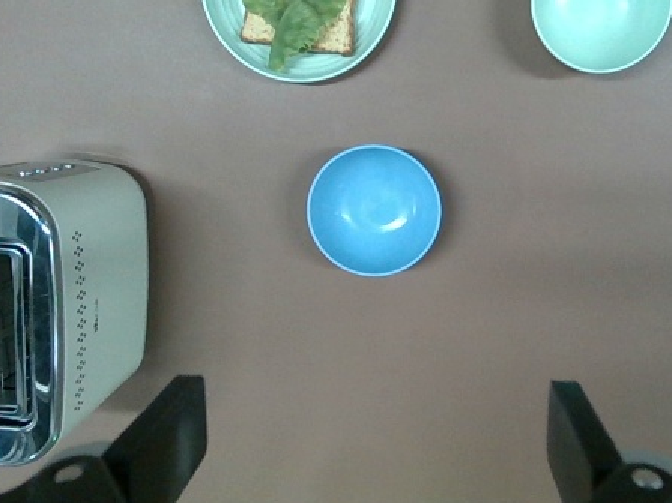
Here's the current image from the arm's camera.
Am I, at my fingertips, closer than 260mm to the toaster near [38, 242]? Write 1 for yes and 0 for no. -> 0
